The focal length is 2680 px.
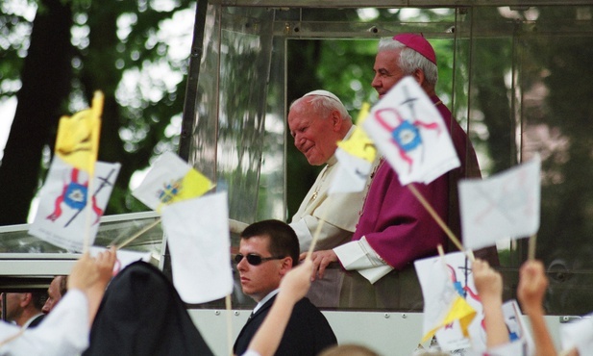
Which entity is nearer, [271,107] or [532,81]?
[532,81]

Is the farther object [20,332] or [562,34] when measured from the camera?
[562,34]

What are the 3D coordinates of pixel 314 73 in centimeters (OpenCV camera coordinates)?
(17, -94, 2420)

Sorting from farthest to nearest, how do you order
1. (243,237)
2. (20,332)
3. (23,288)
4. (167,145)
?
1. (167,145)
2. (23,288)
3. (243,237)
4. (20,332)

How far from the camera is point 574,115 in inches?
534

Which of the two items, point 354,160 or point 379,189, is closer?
point 354,160

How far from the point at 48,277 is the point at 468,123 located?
282 cm

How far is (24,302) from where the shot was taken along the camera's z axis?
16.6 metres

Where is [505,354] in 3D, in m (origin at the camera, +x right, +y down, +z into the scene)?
(0.66, 0.56, 8.54)

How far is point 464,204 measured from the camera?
906cm

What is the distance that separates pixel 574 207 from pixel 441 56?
11.1 metres

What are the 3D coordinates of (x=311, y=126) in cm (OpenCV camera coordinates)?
(9, -30, 1587)

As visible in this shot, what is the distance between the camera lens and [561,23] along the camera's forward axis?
45.5 feet

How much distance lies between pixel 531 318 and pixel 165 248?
613 centimetres

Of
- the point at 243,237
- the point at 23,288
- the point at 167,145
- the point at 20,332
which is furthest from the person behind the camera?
the point at 167,145

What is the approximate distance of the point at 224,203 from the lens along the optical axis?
1019cm

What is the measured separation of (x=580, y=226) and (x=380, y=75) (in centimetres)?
177

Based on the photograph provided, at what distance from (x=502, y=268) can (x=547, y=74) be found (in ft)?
3.42

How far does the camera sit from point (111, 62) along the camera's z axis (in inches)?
1185

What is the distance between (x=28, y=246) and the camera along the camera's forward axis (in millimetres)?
16047

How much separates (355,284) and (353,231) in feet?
3.04

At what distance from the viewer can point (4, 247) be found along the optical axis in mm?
16156

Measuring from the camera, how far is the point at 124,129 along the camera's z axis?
3087cm
